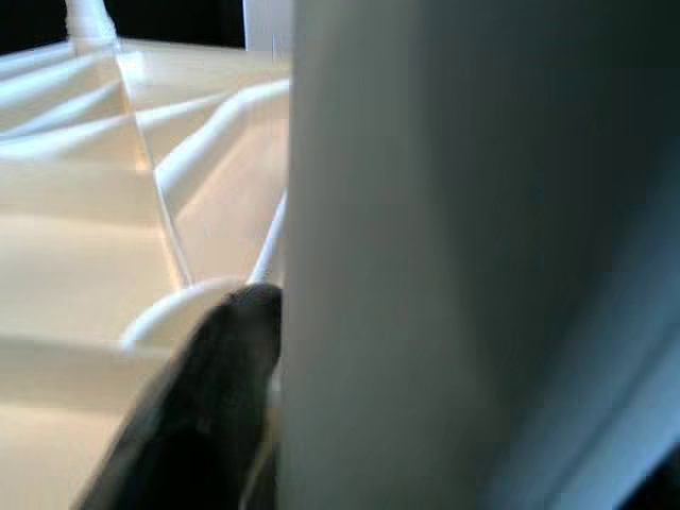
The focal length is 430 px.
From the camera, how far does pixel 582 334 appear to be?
52 millimetres

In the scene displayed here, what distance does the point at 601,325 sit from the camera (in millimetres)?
51

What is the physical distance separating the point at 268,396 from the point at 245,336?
0.034 ft

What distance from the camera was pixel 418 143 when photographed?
0.059 metres

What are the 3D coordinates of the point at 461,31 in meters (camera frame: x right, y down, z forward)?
(0.016, -0.029, 0.056)

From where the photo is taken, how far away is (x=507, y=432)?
5.7cm

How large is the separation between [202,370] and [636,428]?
5.8 cm

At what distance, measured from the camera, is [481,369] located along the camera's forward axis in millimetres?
57

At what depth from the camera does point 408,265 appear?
6.0 cm

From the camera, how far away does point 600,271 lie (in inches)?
1.95

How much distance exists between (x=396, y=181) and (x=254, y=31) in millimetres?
576

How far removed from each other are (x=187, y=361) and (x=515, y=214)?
5.0cm

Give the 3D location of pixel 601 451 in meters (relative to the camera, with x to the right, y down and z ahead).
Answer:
(0.034, 0.026, 0.055)

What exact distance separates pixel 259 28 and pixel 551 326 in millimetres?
594

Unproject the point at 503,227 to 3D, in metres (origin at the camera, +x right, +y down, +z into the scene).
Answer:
(0.020, -0.002, 0.053)

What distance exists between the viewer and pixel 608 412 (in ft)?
0.177

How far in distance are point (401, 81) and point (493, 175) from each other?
0.92 inches

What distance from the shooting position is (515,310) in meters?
0.054
